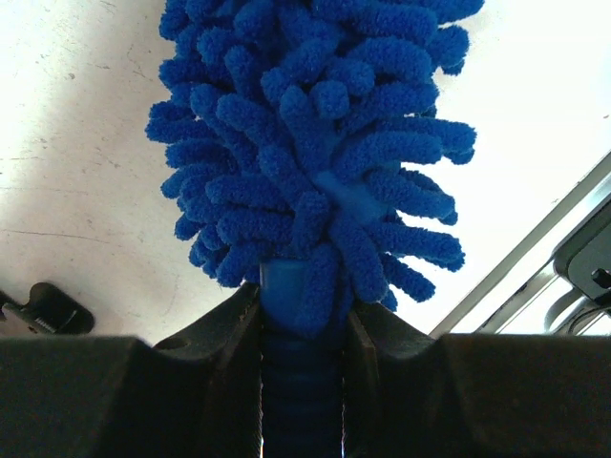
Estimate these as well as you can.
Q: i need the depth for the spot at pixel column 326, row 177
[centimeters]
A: Somewhere near 10.2 cm.
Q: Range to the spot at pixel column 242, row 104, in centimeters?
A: Close to 9.8 cm.
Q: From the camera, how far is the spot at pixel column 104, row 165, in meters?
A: Roughly 0.176 m from the viewpoint.
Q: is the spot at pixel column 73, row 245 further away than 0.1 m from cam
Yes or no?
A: Yes.
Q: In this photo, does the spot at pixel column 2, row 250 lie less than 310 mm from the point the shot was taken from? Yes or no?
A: Yes.
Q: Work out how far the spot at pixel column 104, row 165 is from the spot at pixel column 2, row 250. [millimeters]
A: I'd say 76 mm.
